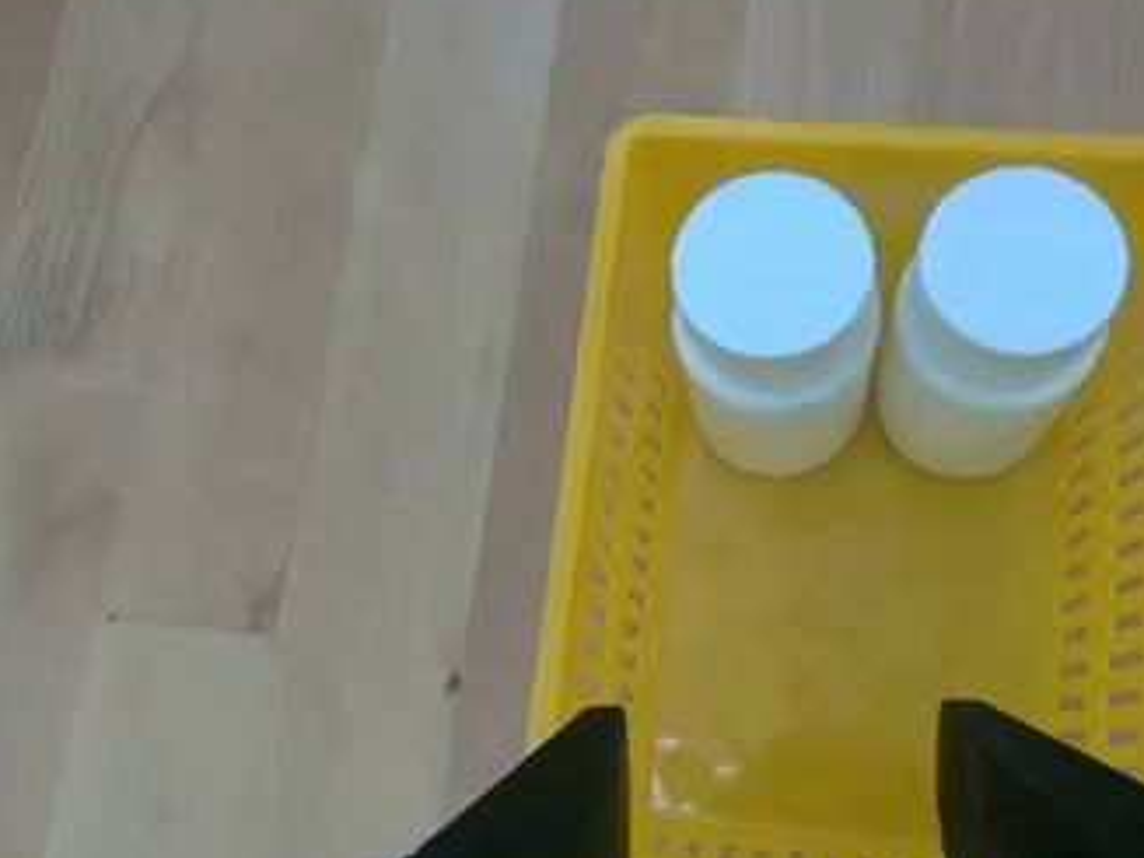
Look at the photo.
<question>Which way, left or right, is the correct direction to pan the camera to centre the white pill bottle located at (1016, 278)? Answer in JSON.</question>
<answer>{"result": "right"}</answer>
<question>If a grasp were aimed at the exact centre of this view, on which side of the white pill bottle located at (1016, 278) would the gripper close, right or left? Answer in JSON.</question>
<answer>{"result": "left"}</answer>
